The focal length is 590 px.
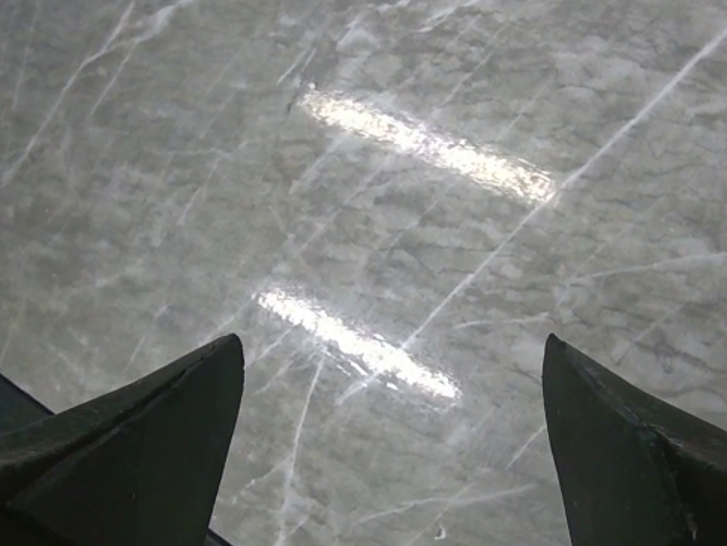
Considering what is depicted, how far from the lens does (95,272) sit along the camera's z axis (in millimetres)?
389

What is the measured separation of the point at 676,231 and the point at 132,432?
0.779 ft

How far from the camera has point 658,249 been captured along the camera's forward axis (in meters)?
0.252

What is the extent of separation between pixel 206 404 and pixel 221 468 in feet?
0.066

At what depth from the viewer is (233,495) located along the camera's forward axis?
33.7 cm

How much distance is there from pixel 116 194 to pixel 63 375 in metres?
0.123

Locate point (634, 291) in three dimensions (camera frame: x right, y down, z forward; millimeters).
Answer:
(122, 8, 256)

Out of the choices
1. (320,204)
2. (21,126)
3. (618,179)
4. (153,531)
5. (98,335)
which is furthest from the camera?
(21,126)

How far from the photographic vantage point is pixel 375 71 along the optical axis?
0.315m

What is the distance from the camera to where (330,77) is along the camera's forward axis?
0.326m

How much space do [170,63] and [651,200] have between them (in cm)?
29.1

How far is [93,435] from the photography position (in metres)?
0.088

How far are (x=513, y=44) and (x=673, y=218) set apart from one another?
0.374ft

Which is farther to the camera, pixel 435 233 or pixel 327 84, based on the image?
pixel 327 84

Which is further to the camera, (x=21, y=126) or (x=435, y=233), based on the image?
(x=21, y=126)

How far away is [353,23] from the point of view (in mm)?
322

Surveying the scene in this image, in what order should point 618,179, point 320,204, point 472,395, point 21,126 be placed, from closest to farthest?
point 618,179 → point 472,395 → point 320,204 → point 21,126

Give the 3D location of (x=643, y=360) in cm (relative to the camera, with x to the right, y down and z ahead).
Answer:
(12.5, 3.9, 25.3)

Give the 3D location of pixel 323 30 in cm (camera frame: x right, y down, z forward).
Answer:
(-2.2, -13.4, 32.9)

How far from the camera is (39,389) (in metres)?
0.404

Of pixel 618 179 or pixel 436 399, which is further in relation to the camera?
pixel 436 399

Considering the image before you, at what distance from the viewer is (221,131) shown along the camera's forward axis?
1.161ft

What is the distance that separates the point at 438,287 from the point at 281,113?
136 mm
